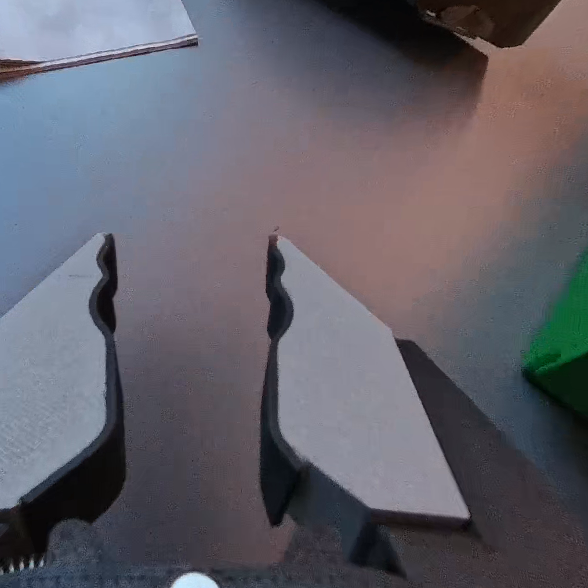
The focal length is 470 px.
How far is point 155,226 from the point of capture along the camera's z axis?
180mm

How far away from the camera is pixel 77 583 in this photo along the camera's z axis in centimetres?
4.8

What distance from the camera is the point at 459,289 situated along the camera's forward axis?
210mm

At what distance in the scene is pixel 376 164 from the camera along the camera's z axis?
0.23 meters

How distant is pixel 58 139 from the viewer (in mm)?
182

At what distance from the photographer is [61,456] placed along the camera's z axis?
64 mm

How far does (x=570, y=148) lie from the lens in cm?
26.3

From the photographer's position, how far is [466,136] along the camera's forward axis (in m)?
0.25

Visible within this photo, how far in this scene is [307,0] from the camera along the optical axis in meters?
0.26
